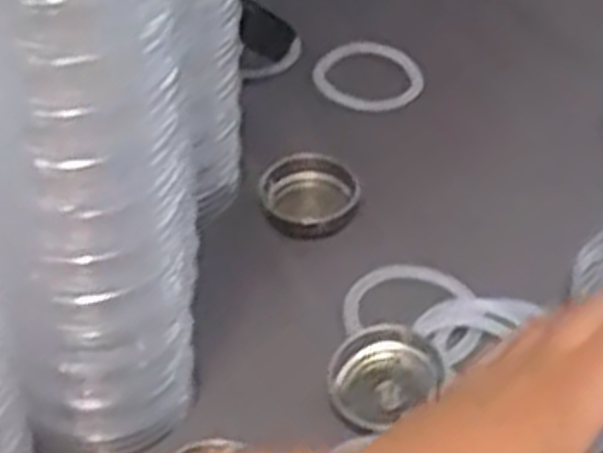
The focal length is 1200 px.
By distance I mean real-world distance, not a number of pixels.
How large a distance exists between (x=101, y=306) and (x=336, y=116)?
0.844 feet

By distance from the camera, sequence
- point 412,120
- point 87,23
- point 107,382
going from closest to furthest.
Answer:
point 87,23, point 107,382, point 412,120

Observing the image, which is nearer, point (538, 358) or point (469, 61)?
point (538, 358)

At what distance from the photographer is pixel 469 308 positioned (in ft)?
1.671

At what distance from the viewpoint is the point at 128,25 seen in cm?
33.6

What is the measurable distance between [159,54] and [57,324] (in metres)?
0.111

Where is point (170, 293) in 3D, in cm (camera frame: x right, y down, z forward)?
(-4.6, 2.3, 42.0)

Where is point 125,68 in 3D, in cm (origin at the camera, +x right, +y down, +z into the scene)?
(-5.0, -4.5, 34.4)

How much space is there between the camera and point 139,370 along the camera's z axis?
429 millimetres

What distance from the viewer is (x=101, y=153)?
361 mm

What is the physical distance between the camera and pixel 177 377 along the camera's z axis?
0.456 metres

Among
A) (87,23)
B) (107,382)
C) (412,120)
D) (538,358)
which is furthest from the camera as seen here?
(412,120)

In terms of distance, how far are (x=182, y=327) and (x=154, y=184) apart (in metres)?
0.080

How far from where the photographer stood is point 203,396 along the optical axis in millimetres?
498

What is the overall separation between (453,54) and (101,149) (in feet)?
1.107

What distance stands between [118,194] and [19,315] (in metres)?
0.061

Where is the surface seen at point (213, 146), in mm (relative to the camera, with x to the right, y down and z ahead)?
(-40, -37, 548)

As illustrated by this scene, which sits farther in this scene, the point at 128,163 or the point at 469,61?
the point at 469,61

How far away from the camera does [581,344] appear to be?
1.230ft

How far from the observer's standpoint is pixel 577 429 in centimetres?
35.0

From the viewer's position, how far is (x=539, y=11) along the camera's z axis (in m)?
0.686

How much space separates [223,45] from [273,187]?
8.2cm

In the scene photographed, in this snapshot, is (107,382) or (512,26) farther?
(512,26)
